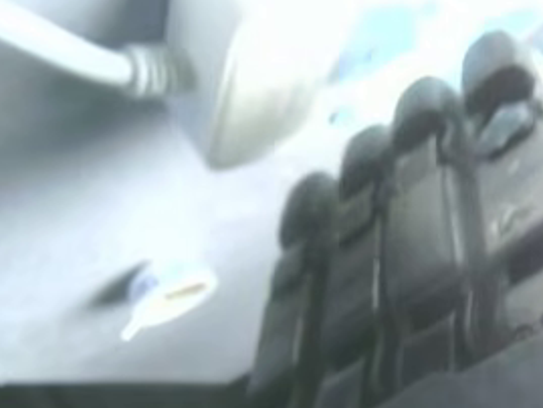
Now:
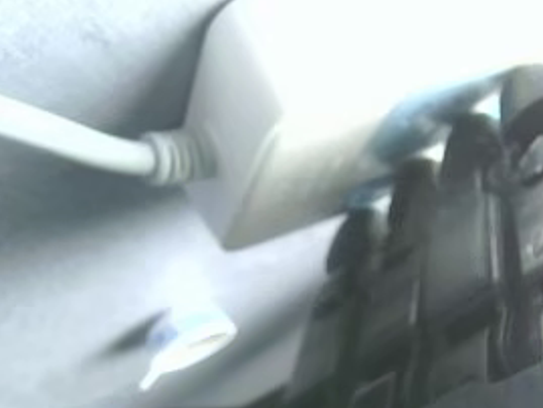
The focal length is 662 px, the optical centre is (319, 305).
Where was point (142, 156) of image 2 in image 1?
[120, 66]
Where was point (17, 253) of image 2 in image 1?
out of view
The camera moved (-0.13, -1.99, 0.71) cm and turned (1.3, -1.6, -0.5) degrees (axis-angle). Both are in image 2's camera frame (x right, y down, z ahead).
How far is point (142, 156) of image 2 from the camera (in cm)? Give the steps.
Match in image 1: (120, 66)
Lens distortion: small
Corrected for the turn = (120, 66) rotated by (-1.3, 1.6, 0.5) degrees = (143, 83)
Disparity in y = 83 - 156 = -73 px
Pixels from centre = 83 - 305 = -222 px
Depth = (focal length * move down - pixels from centre * move ahead) / disparity = (662 * (-1.99) - (-222) * 0.71) / (-73) = (-1317.38 - (-157.62)) / (-73) = -1159.76 / (-73) = 15.9 cm
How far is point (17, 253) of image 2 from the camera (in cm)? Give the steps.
Match in image 1: out of view, so can't triangulate
Depth ≈ 21.1 cm
